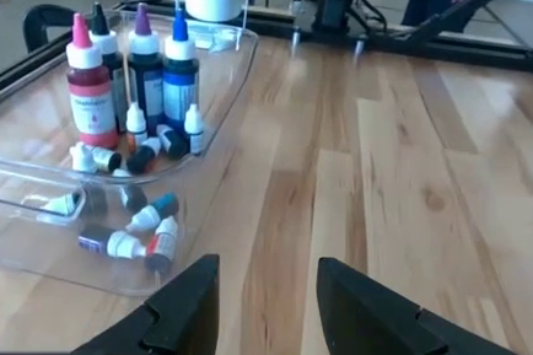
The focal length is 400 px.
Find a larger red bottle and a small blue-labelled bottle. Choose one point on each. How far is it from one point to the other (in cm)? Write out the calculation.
Larger red bottle: pixel (87, 82), depth ≈ 33.6 cm
Small blue-labelled bottle: pixel (181, 63), depth ≈ 35.9 cm
Offset across the image ≈ 8.0 cm
Depth offset = 35.9 − 33.6 = 2.3 cm
Straight-line distance = √(offset across the image² + depth offset²) = √(8.0² + 2.3²) = 8.3 cm
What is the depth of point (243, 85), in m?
0.529
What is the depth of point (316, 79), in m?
0.570
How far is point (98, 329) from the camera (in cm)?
24.4
